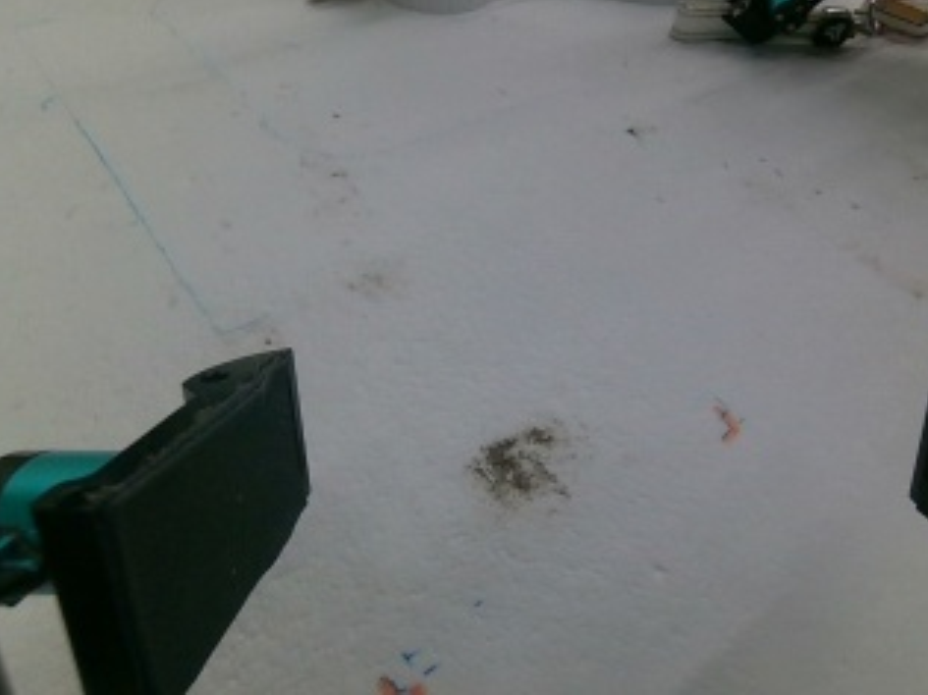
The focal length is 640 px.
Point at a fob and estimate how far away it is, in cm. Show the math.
Position in the image: (764, 22)
Endpoints: (726, 16), (808, 16)
Span in pixels = 808 - 726 = 82 px
Physical span ≈ 4.1 cm
Distance from the camera = focal length × physical span / span in pixels = 640 × 4.1 / 82 = 32.0 cm
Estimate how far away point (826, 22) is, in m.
0.325
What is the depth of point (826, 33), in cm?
32.7
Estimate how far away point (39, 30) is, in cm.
26.6
